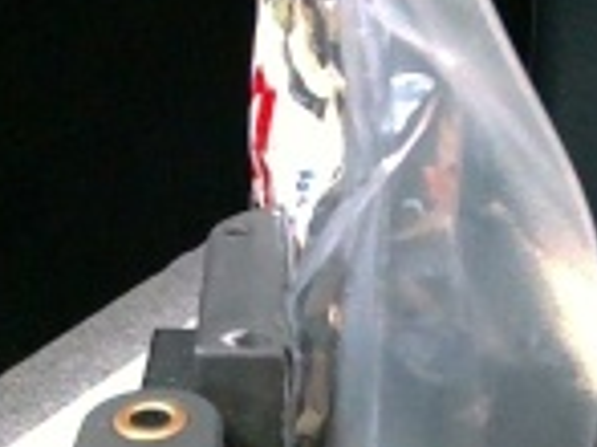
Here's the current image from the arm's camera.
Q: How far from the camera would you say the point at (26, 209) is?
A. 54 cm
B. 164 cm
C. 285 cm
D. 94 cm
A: D. 94 cm
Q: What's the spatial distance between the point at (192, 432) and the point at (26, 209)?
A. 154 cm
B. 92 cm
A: B. 92 cm
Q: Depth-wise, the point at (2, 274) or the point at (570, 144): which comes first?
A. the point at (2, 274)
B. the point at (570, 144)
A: A. the point at (2, 274)
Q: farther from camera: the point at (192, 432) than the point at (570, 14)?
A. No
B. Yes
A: A. No
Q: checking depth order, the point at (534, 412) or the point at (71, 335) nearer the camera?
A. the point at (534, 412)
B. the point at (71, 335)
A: A. the point at (534, 412)
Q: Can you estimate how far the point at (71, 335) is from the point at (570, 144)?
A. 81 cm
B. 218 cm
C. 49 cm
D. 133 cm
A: A. 81 cm
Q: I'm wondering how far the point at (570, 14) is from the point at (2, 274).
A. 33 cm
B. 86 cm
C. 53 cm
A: B. 86 cm
